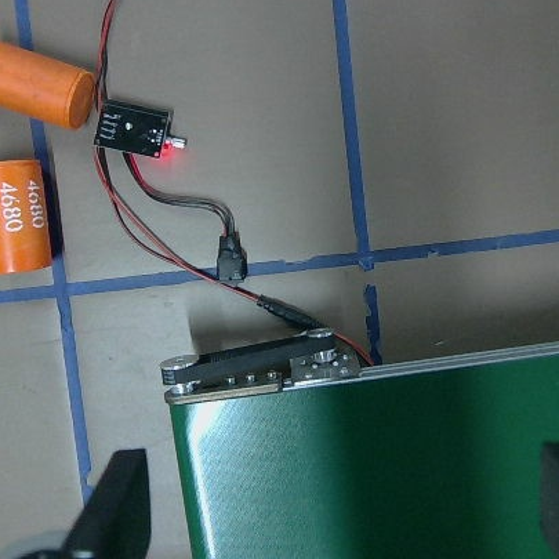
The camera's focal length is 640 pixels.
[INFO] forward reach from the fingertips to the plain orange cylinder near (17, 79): 297 mm
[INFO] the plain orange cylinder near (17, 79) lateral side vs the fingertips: left
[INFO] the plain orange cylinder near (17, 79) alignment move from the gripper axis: 203 mm left; 129 mm up
